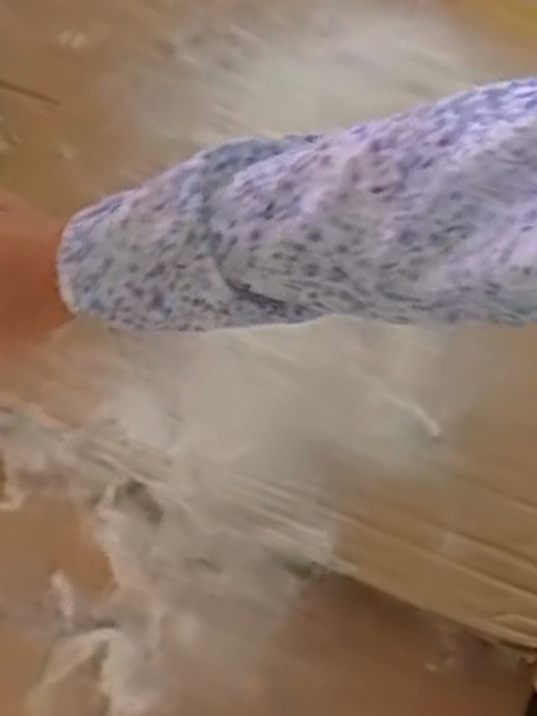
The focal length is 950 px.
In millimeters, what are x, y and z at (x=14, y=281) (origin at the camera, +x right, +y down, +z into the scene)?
(-128, -39, 471)

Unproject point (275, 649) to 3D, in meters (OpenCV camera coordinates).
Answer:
(0.003, 0.156, 0.527)

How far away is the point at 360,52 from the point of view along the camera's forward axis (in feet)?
2.210

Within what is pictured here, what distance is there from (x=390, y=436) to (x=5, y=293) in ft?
0.752

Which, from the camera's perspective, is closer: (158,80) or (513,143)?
(513,143)

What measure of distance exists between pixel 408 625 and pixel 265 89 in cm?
36.4

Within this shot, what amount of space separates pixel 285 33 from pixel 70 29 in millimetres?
156

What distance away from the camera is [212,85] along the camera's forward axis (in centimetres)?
64.8

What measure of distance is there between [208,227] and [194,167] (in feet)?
0.101

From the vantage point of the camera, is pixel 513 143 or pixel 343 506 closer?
pixel 513 143

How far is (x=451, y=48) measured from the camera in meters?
0.671

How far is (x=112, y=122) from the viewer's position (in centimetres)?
61.6

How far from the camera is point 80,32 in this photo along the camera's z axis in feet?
2.090

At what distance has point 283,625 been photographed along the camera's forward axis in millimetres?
532

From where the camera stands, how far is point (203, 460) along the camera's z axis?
52.8cm

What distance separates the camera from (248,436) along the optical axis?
1.766 ft

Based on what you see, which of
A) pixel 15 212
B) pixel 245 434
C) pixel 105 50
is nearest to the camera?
pixel 15 212

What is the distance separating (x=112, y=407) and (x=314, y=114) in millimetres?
258

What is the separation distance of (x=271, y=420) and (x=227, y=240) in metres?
0.147

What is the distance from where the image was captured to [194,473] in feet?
1.715

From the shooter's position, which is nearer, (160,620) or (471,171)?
(471,171)

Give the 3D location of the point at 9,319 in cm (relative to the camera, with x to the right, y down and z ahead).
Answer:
(-13.1, -2.0, 47.4)

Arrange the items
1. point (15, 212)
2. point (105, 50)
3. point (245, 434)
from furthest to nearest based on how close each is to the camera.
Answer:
point (105, 50)
point (245, 434)
point (15, 212)
